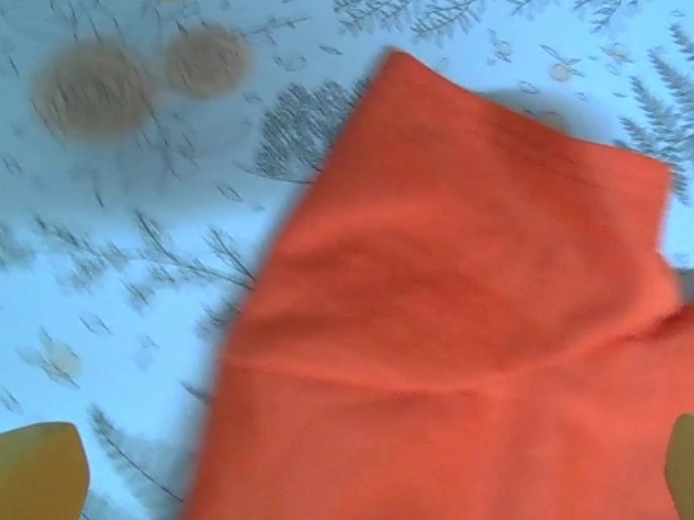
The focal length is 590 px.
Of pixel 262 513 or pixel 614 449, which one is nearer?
pixel 262 513

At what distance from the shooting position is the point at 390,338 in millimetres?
205

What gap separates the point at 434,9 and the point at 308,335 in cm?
14.4

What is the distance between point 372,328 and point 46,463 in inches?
5.06

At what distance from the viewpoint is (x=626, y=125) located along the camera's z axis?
249mm

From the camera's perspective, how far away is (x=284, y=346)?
20.5 cm

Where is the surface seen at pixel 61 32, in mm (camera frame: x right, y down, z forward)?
(-103, -82, 211)

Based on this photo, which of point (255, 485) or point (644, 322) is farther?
point (644, 322)

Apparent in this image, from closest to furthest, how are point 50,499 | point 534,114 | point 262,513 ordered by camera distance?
point 50,499 → point 262,513 → point 534,114

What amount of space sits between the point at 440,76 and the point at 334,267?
0.09 metres

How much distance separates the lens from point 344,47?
0.755 ft

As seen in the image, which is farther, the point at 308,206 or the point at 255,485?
the point at 308,206

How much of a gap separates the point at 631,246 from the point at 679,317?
0.04 m

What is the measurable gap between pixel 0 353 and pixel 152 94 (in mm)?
101

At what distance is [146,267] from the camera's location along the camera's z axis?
0.20 m

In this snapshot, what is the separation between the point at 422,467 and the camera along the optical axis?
8.25 inches

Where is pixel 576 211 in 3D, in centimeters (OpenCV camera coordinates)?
(8.4, -1.8, 21.3)

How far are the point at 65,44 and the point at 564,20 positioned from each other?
20.3cm

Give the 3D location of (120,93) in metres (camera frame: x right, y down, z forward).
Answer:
(-0.082, -0.060, 0.211)

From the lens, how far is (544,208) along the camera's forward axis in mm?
219

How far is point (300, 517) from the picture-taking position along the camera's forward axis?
19.3 centimetres

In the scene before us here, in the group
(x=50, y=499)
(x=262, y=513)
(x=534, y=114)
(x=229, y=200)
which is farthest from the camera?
(x=534, y=114)

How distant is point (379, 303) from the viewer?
20.6 centimetres
